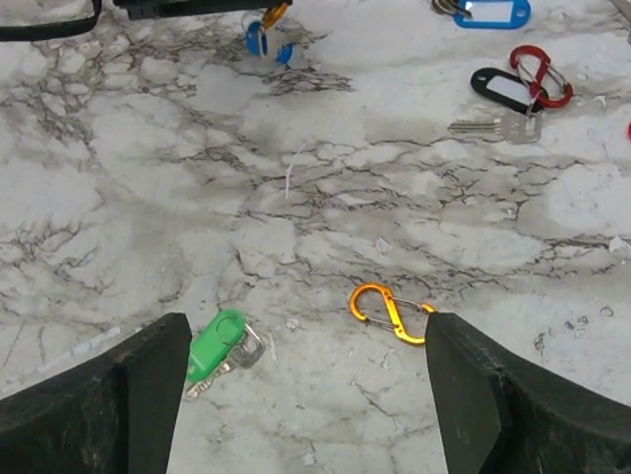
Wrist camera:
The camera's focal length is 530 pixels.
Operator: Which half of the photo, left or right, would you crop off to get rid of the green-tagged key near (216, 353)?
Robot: left
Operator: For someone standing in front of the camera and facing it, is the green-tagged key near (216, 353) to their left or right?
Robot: right
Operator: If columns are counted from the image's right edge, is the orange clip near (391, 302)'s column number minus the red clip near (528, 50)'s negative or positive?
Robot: positive
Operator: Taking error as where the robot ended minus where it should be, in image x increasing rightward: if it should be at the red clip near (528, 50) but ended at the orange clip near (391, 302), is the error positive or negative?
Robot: negative
